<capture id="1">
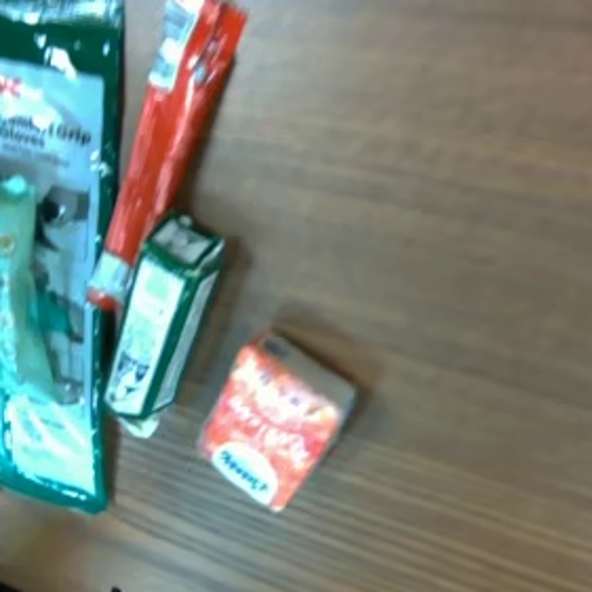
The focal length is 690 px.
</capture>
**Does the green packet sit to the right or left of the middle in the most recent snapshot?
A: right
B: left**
B: left

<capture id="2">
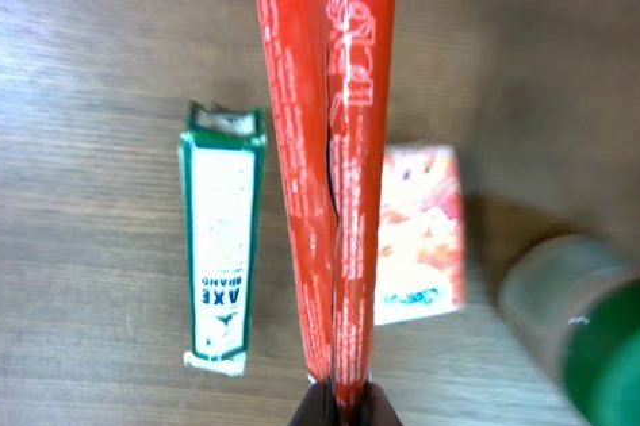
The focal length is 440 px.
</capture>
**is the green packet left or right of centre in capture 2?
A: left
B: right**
A: left

